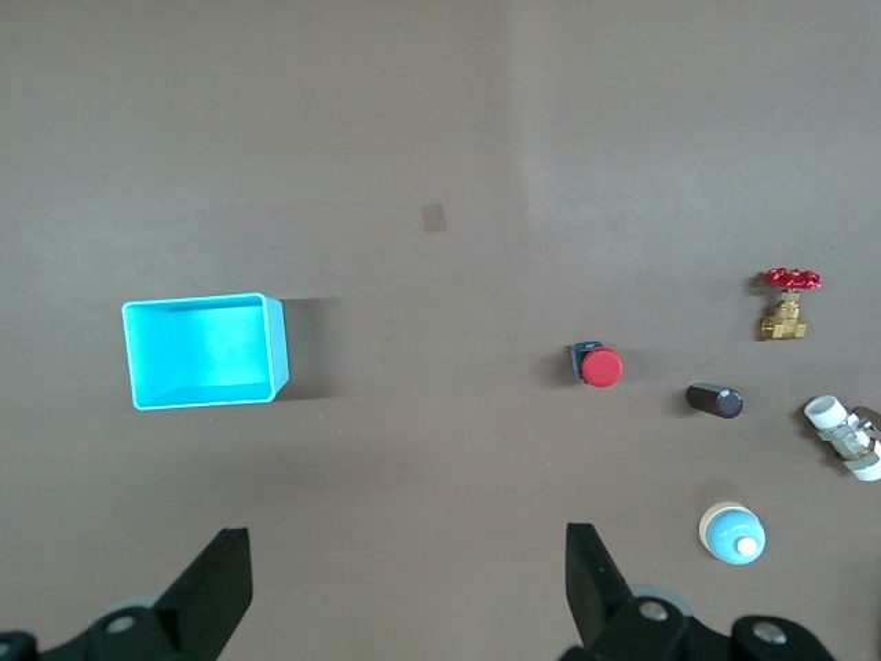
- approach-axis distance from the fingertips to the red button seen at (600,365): 0.347 metres
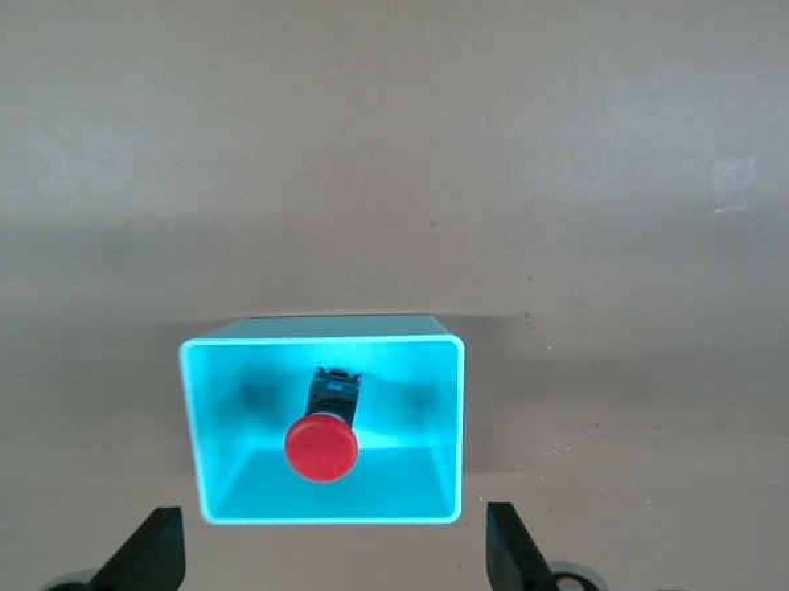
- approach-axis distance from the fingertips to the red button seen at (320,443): 0.094 metres
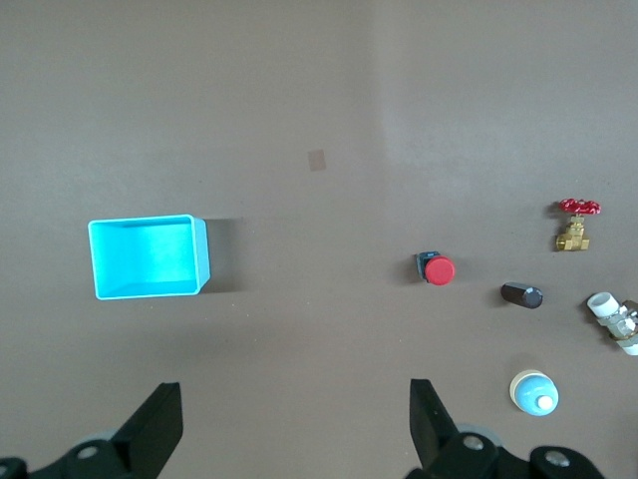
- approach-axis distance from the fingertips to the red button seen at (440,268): 0.341 metres
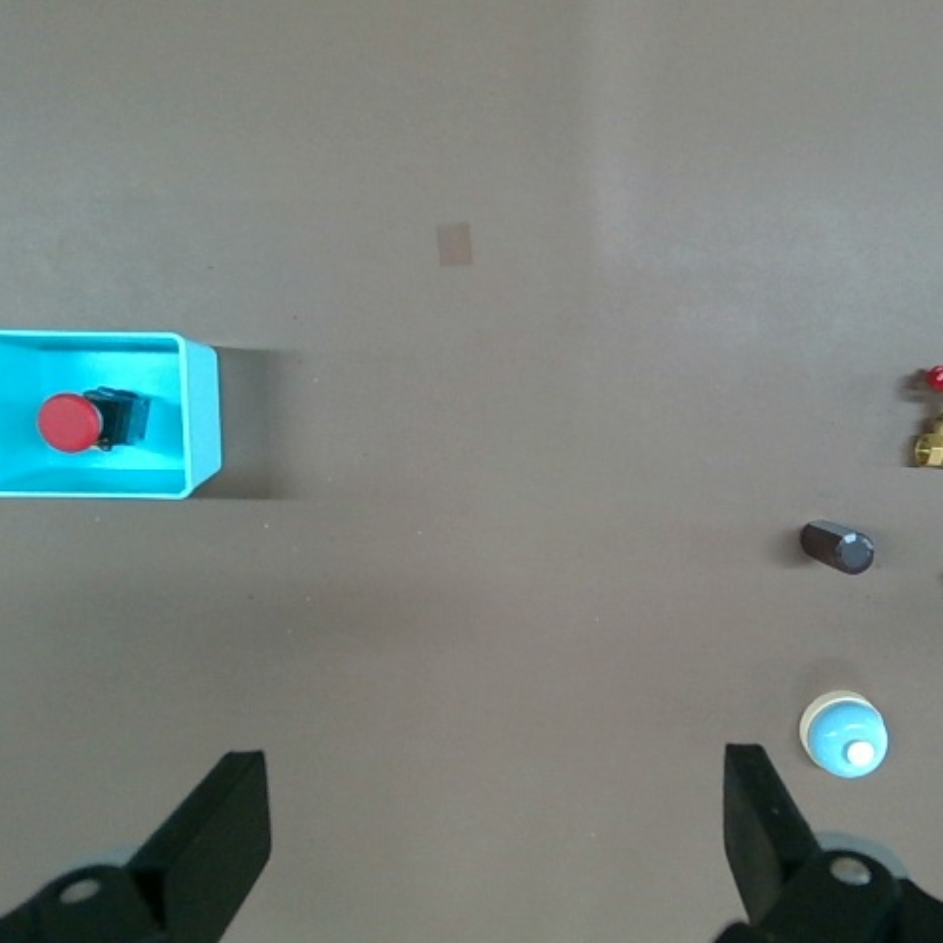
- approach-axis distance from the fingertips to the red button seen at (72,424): 0.332 metres
